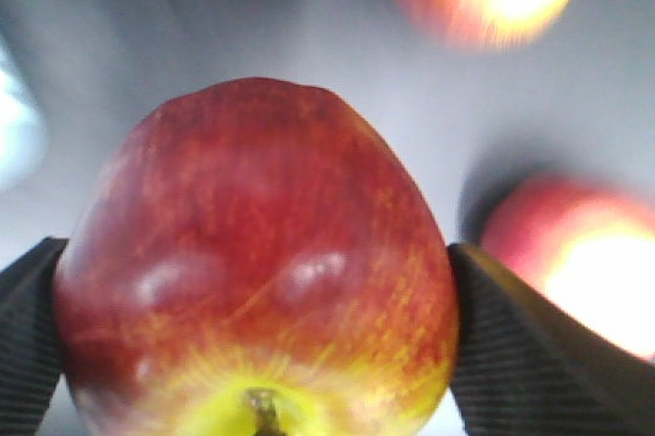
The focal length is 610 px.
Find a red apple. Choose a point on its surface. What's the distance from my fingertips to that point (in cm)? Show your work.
Where the fingertips would meet: pixel (268, 285), depth ≈ 12.0 cm
Red apple: pixel (255, 281), depth ≈ 8.6 cm
Forward = object depth - fingertip depth = 8.6 - 12.0 = -3.4 cm
Right of the fingertips ≈ -0.2 cm
Down from the fingertips ≈ -0.9 cm
Total distance = √(forward² + right² + down²) = √((-3.4)² + (-0.2)² + (-0.9)²) = 3.5 cm
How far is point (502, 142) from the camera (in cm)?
32.5
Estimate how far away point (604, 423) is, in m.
0.069
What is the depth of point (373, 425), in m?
0.097
